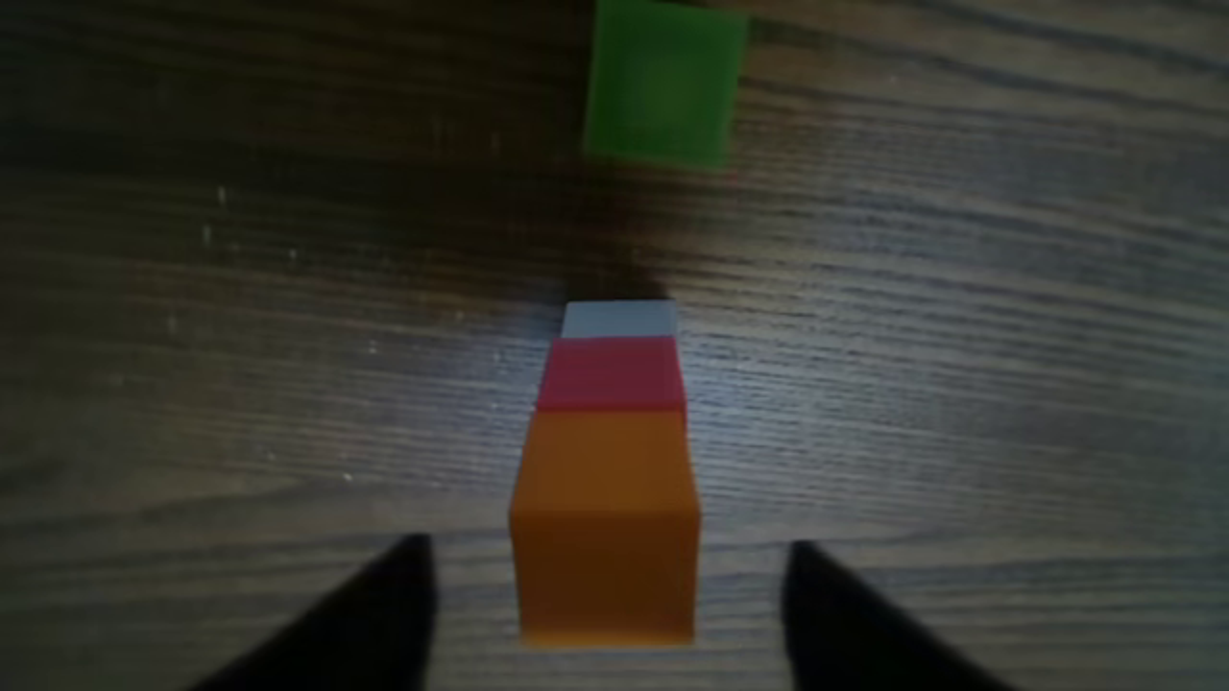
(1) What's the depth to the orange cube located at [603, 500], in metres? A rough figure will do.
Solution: 0.09 m
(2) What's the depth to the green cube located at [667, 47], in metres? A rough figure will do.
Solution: 0.11 m
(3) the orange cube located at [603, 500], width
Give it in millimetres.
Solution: 26 mm
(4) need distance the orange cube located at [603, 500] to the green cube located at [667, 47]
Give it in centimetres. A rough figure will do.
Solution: 8 cm
